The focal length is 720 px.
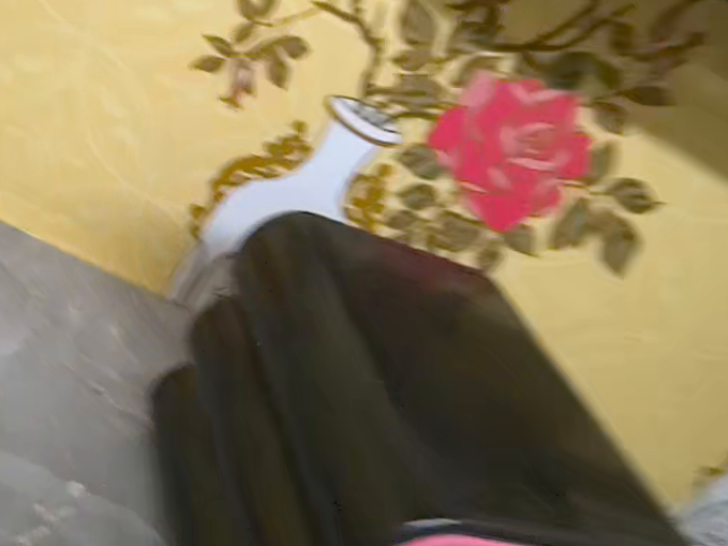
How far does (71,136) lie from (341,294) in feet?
0.986

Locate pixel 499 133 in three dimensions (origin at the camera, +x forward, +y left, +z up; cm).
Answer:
(62.5, -9.2, 10.0)

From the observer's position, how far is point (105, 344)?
0.522m

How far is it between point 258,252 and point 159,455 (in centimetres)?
15.5

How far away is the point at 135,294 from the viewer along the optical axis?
593mm

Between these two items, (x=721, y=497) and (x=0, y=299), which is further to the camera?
(x=721, y=497)

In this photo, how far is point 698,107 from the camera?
0.646m

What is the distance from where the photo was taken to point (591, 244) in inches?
27.16

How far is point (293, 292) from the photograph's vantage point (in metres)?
0.381

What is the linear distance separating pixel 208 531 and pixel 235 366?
0.286 feet

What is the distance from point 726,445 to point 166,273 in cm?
55.2

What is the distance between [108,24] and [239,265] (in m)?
0.226

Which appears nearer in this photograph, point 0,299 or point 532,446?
point 532,446

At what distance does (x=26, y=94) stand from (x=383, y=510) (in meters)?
0.414

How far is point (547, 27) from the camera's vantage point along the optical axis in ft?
1.937

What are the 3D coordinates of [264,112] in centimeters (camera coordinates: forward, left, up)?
(57.5, 8.1, 11.9)

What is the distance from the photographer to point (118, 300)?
1.870 feet

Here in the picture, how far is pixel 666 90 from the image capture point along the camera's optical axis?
633mm

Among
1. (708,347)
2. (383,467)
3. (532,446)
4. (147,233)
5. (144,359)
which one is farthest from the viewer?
(708,347)

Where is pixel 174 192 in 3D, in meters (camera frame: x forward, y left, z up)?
(0.593, 0.159, 0.064)

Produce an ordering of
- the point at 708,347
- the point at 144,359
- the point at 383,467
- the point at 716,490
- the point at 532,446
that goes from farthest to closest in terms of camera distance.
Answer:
the point at 716,490 → the point at 708,347 → the point at 144,359 → the point at 532,446 → the point at 383,467

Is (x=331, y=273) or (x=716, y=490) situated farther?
(x=716, y=490)

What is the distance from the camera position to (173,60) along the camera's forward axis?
0.538m
